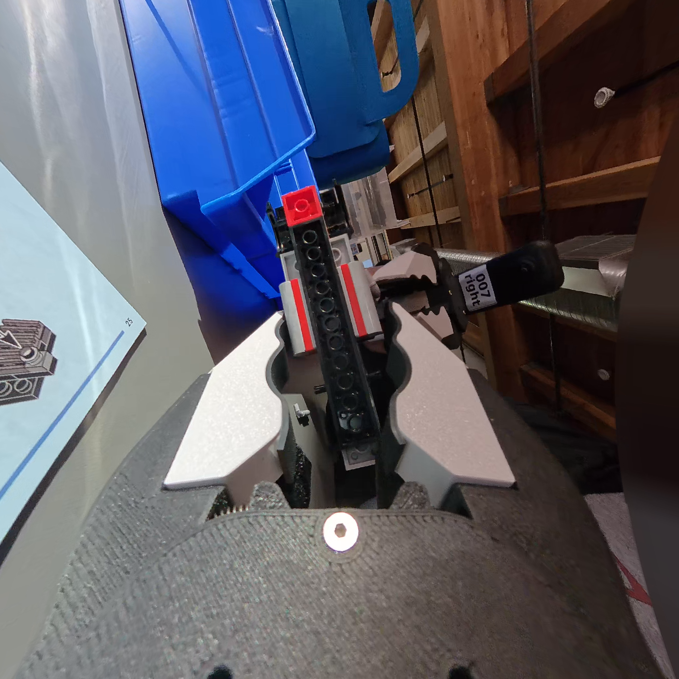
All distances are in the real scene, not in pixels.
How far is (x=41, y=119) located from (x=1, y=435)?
118 mm

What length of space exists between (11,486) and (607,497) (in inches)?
17.12

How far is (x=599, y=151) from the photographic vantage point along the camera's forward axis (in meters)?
2.481

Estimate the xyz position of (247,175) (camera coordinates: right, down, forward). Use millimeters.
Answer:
(-53, -94, 163)

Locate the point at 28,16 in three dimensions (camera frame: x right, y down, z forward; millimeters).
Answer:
(-129, -134, 118)

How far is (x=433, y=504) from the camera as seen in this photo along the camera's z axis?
0.067 m

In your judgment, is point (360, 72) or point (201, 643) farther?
point (360, 72)

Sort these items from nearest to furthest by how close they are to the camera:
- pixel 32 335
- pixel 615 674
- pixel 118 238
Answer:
pixel 615 674
pixel 32 335
pixel 118 238

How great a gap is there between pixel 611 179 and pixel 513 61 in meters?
1.532

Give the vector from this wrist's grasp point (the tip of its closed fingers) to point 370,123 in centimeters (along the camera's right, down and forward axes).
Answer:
(5.3, -35.8, 34.1)

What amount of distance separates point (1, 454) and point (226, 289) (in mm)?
183

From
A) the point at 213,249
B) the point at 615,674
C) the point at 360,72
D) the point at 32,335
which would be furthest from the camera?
the point at 360,72

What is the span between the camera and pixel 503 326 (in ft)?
13.170

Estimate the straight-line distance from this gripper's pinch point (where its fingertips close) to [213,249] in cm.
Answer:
14.1

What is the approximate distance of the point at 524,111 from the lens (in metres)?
3.116

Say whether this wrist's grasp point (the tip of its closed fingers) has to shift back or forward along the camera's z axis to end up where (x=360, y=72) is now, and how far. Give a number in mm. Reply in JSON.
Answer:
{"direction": "forward", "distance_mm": 315}

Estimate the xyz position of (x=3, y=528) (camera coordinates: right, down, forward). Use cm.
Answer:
(-7.3, 4.1, 6.2)

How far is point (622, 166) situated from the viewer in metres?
2.240

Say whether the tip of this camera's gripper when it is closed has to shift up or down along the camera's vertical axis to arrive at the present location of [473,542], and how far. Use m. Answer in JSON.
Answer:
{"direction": "down", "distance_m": 0.051}

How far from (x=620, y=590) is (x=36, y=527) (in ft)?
0.397

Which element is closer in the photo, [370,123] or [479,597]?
[479,597]

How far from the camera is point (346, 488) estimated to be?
1.266 feet

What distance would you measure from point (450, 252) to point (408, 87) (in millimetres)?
3837

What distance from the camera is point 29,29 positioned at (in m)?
0.117

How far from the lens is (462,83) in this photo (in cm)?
313.0

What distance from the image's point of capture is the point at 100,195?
126 mm
